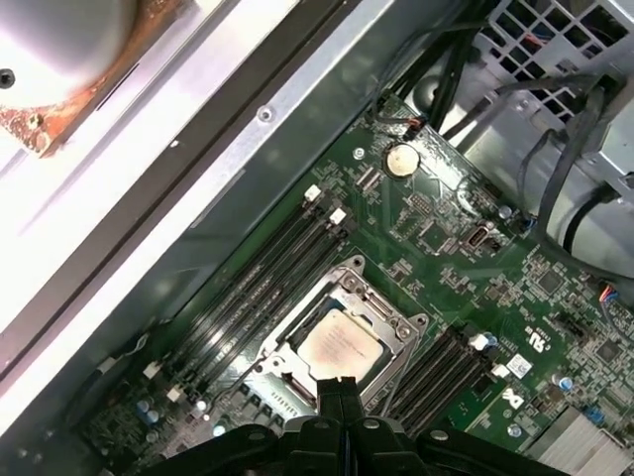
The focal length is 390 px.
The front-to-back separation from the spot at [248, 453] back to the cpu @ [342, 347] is 5.8 inches.
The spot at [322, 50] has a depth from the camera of 4.0 inches.
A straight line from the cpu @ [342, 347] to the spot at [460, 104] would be 7.1 inches long.
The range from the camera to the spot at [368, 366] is 9.6 inches.
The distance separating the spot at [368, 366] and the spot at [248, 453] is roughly 6.2 inches.
